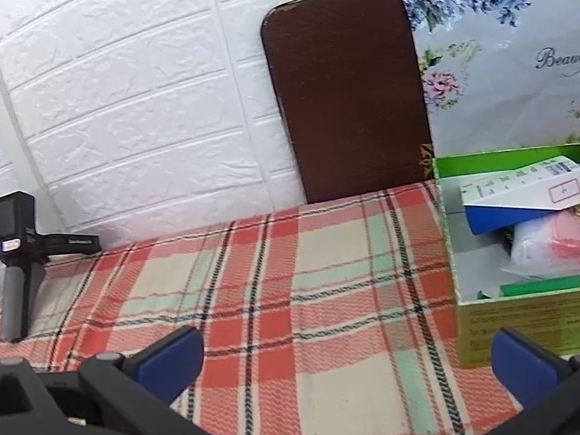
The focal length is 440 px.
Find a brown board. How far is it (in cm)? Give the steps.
Location: (351, 94)
Edge pixels: (279, 108), (419, 76)
Size in the image = √((419 − 279)² + (108 − 76)²) = 144 px
Actual size ≈ 16.7 cm
Depth = focal length × actual size ÷ size in the image = 440 × 16.7 ÷ 144 = 51.0 cm
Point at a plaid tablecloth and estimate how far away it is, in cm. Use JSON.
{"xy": [310, 284], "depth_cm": 41.5}
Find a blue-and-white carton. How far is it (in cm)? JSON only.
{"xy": [526, 195], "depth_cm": 35.8}
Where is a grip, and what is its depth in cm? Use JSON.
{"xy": [11, 237], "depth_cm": 41.9}
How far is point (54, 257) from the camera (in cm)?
56.2
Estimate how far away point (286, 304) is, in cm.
39.8
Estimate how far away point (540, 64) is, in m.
0.485
